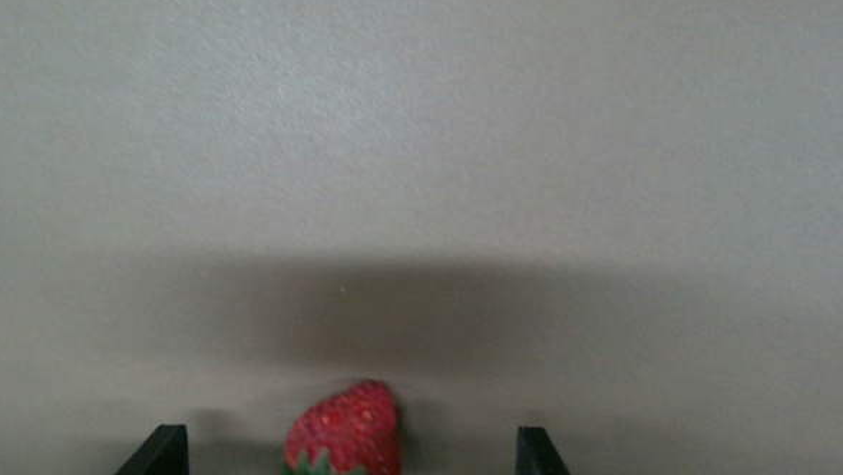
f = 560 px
the strawberry at (x=341, y=469) fingertip range (m) = 0.02
